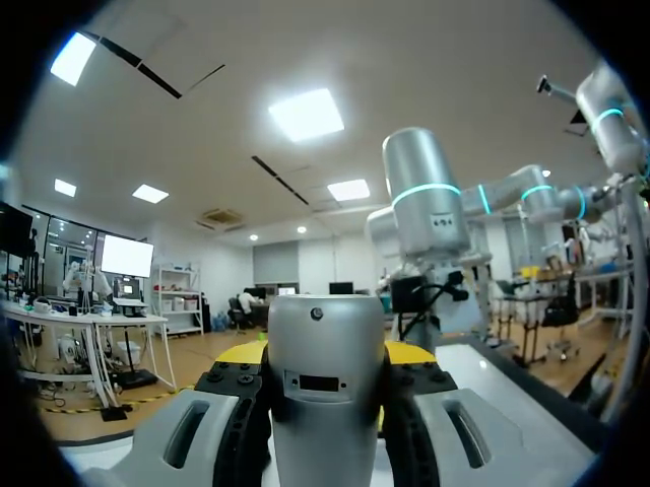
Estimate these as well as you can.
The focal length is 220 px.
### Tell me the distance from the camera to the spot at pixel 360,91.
5.2 ft

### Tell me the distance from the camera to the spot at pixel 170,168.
7.3 ft

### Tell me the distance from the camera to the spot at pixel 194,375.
5.9 ft

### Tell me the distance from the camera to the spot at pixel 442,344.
2.2 ft

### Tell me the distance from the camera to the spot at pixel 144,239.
11.9 ft

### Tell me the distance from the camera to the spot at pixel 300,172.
9.6 ft

